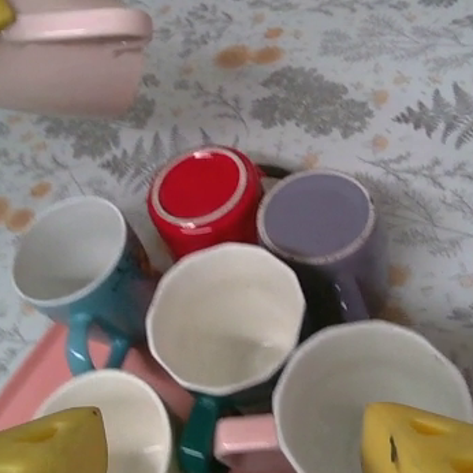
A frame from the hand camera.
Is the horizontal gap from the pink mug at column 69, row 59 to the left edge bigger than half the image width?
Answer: no
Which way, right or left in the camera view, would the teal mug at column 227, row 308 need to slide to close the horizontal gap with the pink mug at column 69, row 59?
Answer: left
